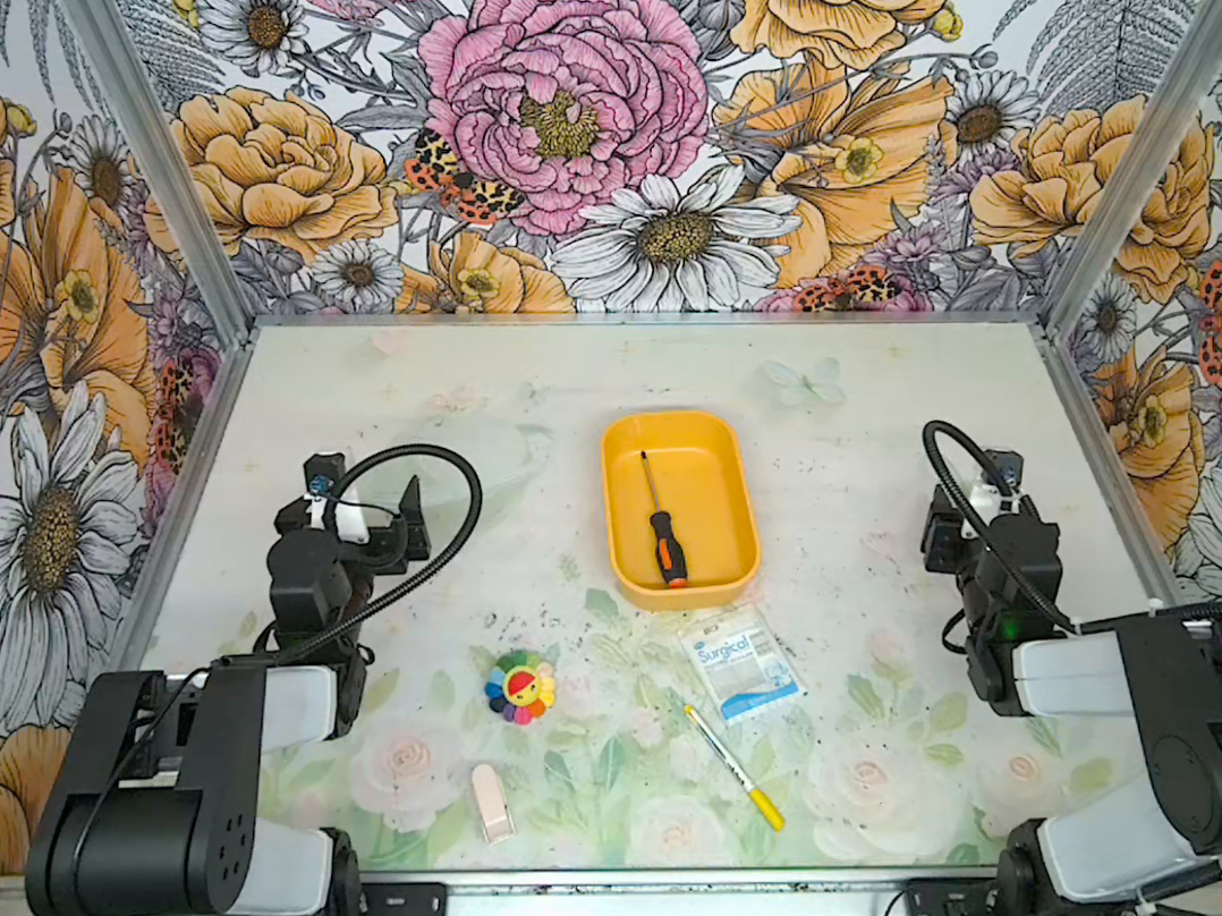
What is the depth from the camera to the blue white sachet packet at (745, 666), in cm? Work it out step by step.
Edges: (723, 623), (767, 710)
Real size ≈ 9.8 cm
Apparent size = √((767 - 723)² + (710 - 623)²) = 97 px
Focal length ≈ 860 px
Distance = focal length × real size / apparent size = 860 × 9.8 / 97 = 86.9 cm
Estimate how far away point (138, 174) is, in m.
1.028
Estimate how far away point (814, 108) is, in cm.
103.0
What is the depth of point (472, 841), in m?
0.805
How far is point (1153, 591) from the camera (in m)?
0.995
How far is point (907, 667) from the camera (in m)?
0.910
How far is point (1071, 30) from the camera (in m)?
0.961
